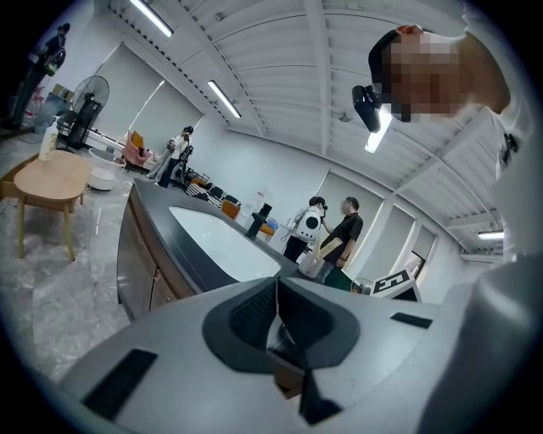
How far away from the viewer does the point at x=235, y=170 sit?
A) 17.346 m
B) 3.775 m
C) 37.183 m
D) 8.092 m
B
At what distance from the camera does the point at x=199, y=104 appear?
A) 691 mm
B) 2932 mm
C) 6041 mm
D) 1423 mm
B
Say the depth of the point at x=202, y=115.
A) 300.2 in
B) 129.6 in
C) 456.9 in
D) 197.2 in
B
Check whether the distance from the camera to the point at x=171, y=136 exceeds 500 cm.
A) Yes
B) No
B
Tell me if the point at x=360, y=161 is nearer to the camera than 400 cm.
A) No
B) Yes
B
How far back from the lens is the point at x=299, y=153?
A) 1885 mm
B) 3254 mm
B
